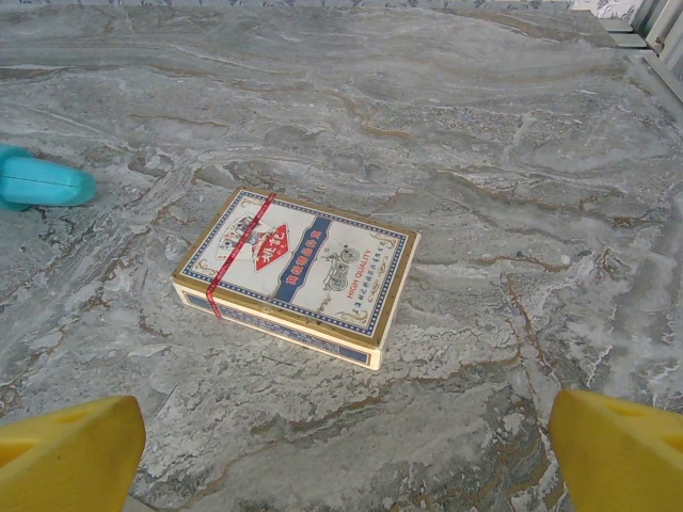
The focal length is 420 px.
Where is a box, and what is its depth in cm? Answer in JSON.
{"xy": [316, 277], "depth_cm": 16.6}
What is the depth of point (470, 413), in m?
0.152
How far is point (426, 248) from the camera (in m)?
0.199
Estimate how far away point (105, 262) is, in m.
0.193
